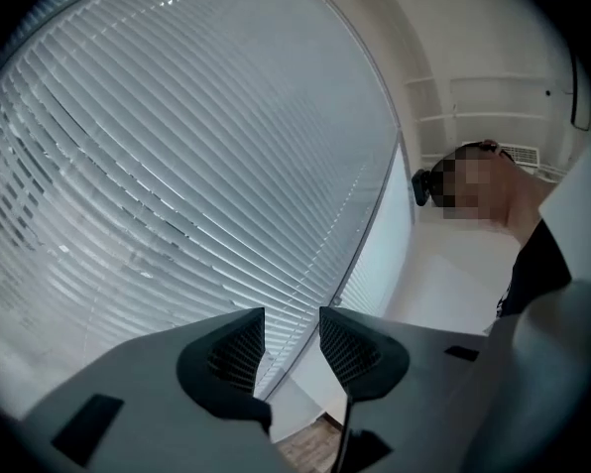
Operator: How much distance separates the camera from point [223, 131]? In cm, please. Round it. Number only.
Robot: 21
Operator: Distance of point [214, 196] from the lens? In cm, please. Round it. Number only.
Robot: 23
Operator: How far is point [390, 198] from where the picture was taken? In cm, please. Round it. Number only.
Robot: 69
Operator: What distance separates point [188, 159] from the camera? In cm, please. Round it. Number only.
Robot: 19
Operator: Camera-to-point [294, 122] range? In cm, please. Round it. Number only.
Robot: 29
Operator: Let me know the depth of point [162, 235]. In cm, please. Round it. Number only.
Robot: 19
